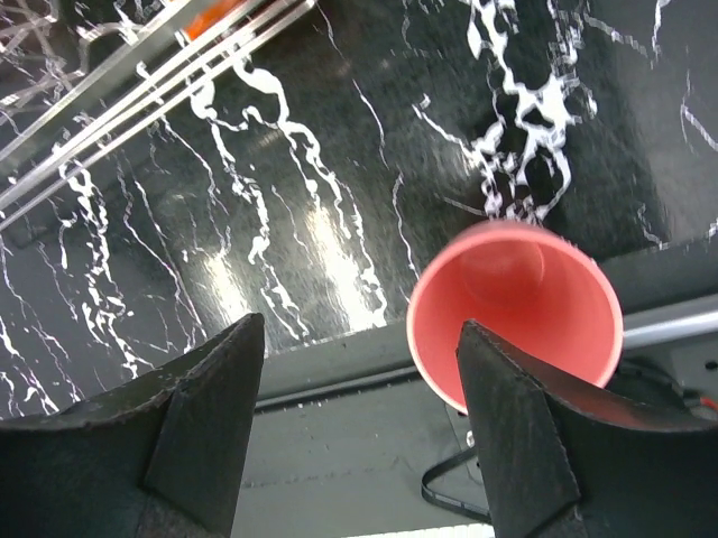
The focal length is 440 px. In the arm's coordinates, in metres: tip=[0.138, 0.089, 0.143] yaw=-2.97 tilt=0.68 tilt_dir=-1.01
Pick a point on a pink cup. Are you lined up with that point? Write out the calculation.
Pink cup: pixel (507, 275)
Where the gripper would land if lowered straight down: (424, 253)
Gap right in the image ≈ 0.050 m
Gap up in the image ≈ -0.009 m
Image right, in the arm's axes = (cos(yaw), sin(yaw)) = (cos(-2.97), sin(-2.97)) = (-0.985, -0.171)
Image up, in the arm's axes = (-sin(yaw), cos(yaw)) = (0.171, -0.985)
Move = gap right × image right + gap up × image up = 0.050 × (-0.985, -0.171) + (-0.009) × (0.171, -0.985) = (-0.051, 0.000) m
New position = tip + move = (0.138, 0.089) + (-0.051, 0.000) = (0.087, 0.089) m
Distance to move = √((-0.051)² + 0.000²) = 0.051 m
Lined up (within 0.02 m)? 0.051 ≥ 0.02, so no
